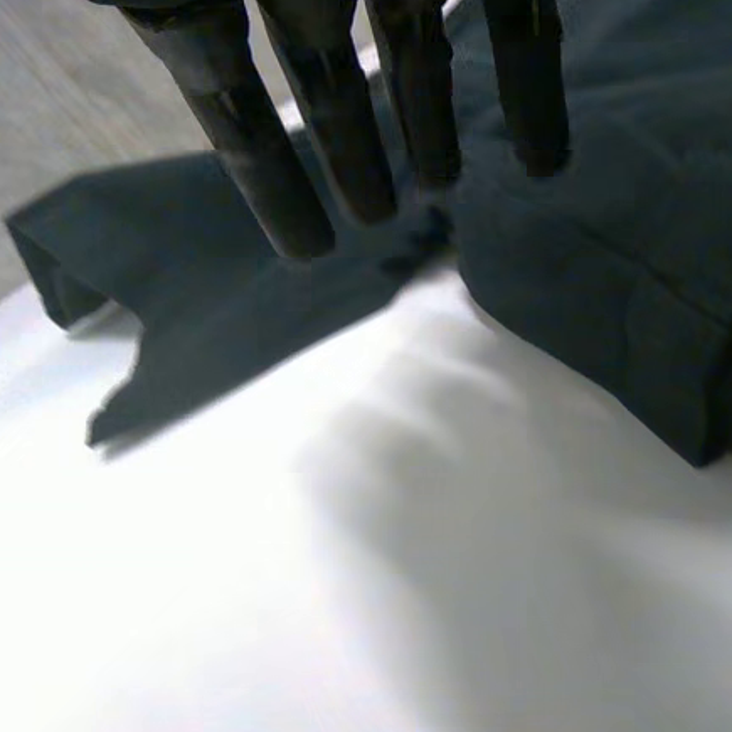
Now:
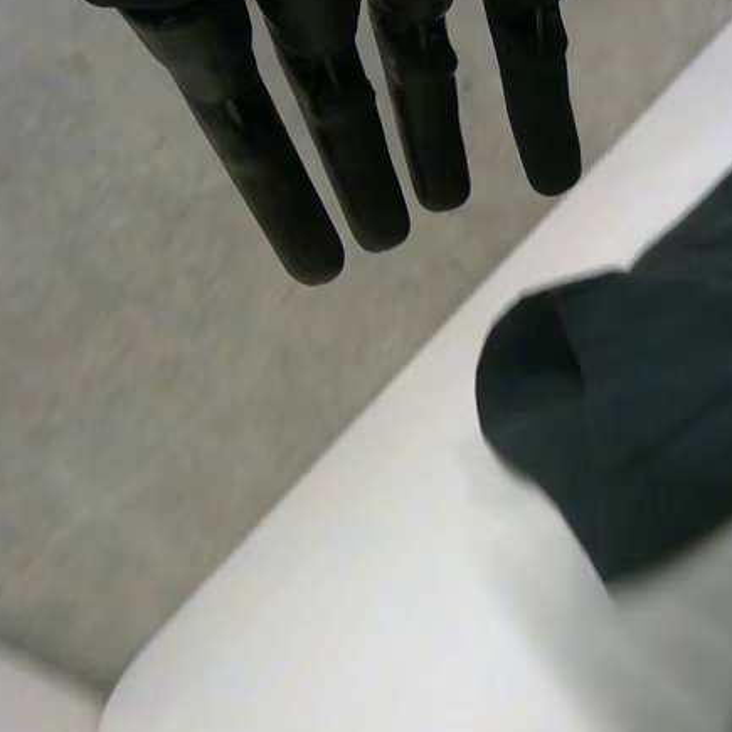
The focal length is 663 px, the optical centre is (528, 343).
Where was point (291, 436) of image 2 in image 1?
out of view
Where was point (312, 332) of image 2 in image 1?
out of view
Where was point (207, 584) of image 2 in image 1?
out of view
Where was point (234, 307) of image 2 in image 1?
out of view
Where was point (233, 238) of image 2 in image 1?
out of view
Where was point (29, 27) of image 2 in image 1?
out of view
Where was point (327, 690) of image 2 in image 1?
out of view
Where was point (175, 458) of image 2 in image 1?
out of view
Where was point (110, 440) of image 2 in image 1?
out of view
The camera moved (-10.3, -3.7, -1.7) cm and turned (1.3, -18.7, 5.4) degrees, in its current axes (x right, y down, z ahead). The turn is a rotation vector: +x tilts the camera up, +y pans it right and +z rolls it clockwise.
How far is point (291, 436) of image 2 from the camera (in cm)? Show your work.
Match in image 1: out of view, so can't triangulate
Depth ~ 68.9 cm
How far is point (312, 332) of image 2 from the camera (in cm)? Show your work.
Match in image 1: out of view, so can't triangulate
Depth ~ 68.4 cm
